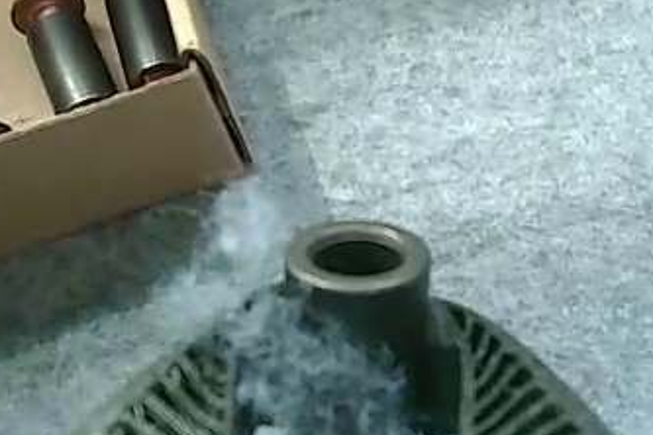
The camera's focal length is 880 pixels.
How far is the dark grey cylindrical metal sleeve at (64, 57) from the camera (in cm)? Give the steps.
Real span ≈ 1.6 cm
Endpoints: (38, 69), (94, 45)
Span in the image = √((94 − 38)² + (69 − 45)²) = 61 px
Depth = focal length × real span ÷ span in the image = 880 × 1.6 ÷ 61 = 23.1 cm
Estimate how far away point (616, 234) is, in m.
0.224
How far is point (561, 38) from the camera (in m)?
0.257
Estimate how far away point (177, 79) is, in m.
0.197
